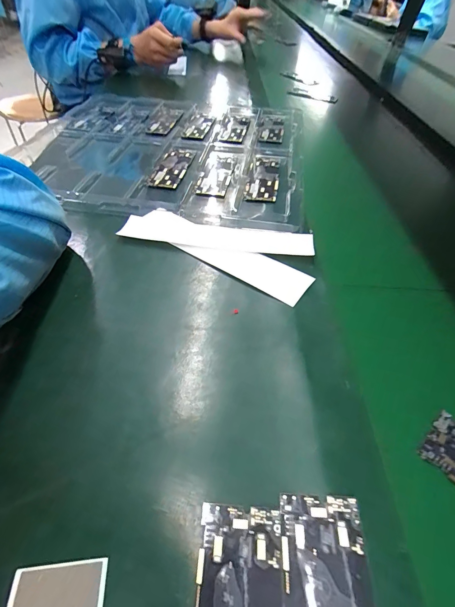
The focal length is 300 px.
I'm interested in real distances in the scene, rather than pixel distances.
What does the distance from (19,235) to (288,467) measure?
25.6cm

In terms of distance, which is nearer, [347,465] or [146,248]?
[347,465]

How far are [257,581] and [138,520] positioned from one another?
7.2cm

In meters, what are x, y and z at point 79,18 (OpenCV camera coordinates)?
(-0.344, -0.664, 0.707)

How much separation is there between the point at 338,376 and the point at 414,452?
0.069 meters

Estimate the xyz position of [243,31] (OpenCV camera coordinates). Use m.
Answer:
(0.051, -0.864, 0.967)

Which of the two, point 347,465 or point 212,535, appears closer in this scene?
point 212,535

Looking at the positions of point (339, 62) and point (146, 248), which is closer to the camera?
point (146, 248)

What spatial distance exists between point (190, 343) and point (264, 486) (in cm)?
11.8

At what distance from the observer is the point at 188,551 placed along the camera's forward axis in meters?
0.165

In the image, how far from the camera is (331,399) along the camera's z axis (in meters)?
0.228

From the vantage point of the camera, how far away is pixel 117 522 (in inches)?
6.85

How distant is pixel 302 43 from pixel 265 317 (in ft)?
5.190

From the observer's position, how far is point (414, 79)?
0.988m

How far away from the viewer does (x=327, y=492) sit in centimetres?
18.5

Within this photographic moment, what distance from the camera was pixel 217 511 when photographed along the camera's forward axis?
0.583ft

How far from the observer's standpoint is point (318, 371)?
243mm

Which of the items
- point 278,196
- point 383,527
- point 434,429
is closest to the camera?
point 383,527

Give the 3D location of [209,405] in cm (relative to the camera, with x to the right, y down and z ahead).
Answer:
(-1.4, 7.6, 22.6)

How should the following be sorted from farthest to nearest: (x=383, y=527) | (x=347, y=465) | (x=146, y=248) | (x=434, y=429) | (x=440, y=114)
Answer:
(x=440, y=114)
(x=146, y=248)
(x=434, y=429)
(x=347, y=465)
(x=383, y=527)

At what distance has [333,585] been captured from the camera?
157mm

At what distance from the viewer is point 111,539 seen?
16.9cm

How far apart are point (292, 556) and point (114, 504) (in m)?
0.105
